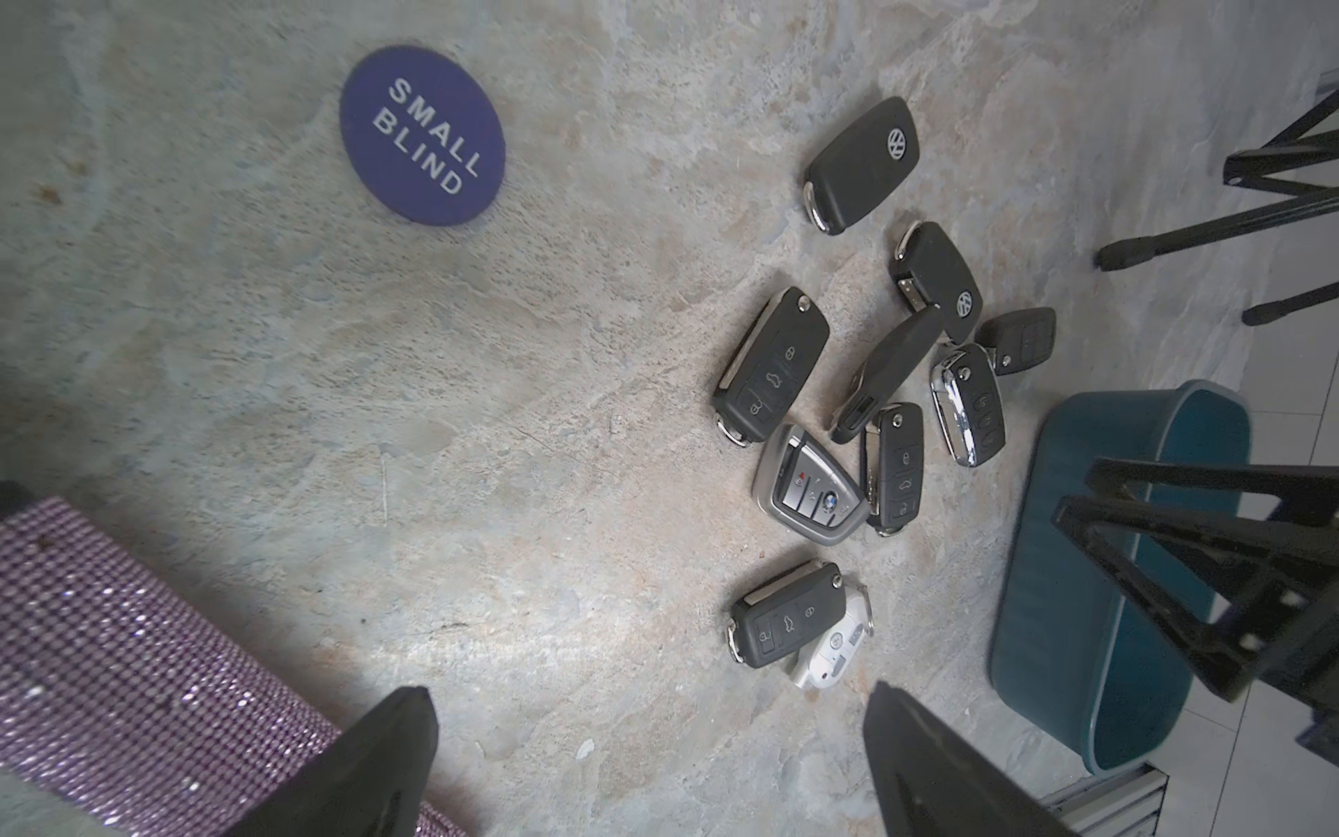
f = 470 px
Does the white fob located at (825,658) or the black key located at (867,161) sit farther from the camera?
white fob
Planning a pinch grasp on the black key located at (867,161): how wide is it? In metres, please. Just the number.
0.035
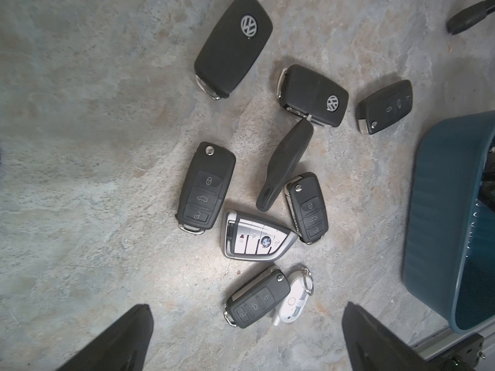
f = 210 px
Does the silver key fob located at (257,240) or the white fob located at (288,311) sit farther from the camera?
white fob
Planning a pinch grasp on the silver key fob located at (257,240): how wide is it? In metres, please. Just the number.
0.038
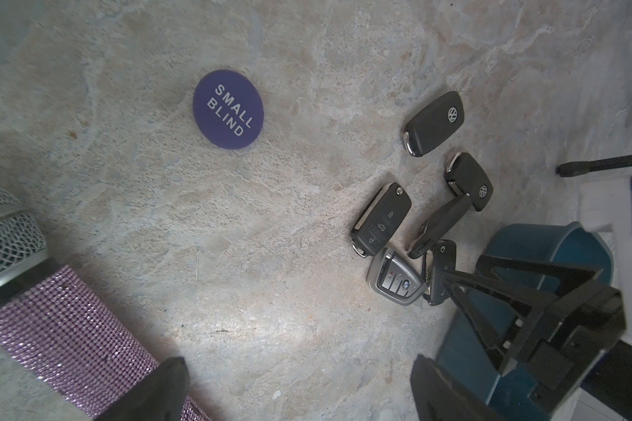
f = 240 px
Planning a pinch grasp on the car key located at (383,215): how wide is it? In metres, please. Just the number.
0.034
